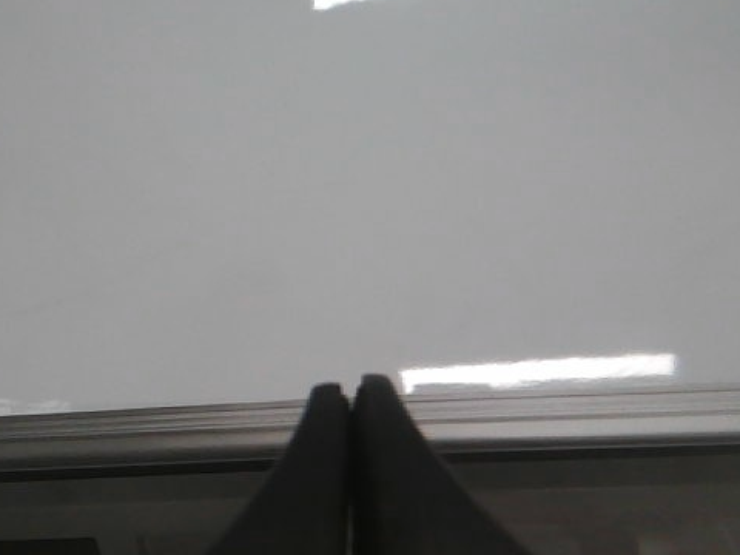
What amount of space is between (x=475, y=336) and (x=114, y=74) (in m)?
0.20

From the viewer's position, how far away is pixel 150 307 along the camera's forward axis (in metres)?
0.31

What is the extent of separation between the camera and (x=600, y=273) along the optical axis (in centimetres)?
29.4

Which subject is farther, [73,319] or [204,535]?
[204,535]

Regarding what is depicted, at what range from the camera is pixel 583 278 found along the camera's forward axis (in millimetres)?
294

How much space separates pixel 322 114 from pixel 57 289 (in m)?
0.14

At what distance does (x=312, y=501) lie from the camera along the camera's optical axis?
8.1 centimetres

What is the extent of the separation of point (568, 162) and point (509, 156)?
2.3 centimetres

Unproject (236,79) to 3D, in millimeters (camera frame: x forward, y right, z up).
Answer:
(323, -58, 86)

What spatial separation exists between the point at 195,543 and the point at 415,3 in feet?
0.88

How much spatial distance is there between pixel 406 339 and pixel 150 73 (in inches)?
6.40

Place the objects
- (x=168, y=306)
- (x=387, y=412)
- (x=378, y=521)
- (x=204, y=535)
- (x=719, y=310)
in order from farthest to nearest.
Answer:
(x=204, y=535)
(x=168, y=306)
(x=719, y=310)
(x=387, y=412)
(x=378, y=521)

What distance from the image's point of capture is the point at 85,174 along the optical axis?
1.069 feet

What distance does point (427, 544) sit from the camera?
0.07 metres

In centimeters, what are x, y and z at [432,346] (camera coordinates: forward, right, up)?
(29.8, 2.4, -2.7)

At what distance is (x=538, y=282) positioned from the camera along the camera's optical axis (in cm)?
29.6

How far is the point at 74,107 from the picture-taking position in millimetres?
331

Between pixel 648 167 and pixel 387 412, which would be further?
pixel 648 167

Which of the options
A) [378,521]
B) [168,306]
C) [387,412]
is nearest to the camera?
[378,521]

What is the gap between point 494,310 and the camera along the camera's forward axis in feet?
0.97

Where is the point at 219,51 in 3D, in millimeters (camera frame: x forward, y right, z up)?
(325, -66, 99)

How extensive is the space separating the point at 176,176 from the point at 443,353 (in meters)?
0.14

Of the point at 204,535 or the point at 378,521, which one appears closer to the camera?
the point at 378,521
